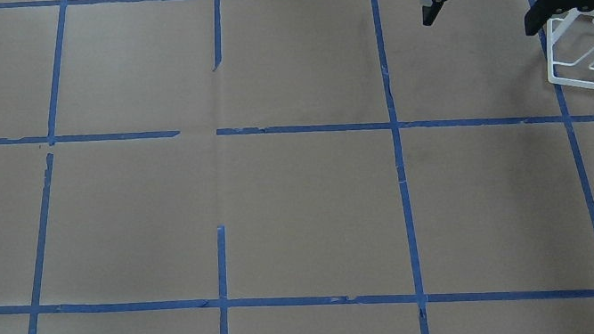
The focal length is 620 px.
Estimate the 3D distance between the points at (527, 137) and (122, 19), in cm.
61.5
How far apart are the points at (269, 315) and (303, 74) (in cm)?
35.0
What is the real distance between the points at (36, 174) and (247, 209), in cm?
29.9
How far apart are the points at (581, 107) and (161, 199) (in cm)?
59.8
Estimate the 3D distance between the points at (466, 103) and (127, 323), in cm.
55.2
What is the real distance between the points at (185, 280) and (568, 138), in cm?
55.6
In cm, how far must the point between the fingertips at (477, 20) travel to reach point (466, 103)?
33.6
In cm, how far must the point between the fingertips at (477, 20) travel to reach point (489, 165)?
33.6
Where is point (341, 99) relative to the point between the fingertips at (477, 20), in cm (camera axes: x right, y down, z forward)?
-5.3, 4.9, 32.9
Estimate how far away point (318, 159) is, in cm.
85.9
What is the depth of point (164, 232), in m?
0.828
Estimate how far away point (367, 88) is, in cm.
90.2
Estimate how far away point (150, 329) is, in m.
0.774
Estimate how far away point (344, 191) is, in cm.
83.7
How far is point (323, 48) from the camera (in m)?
0.934
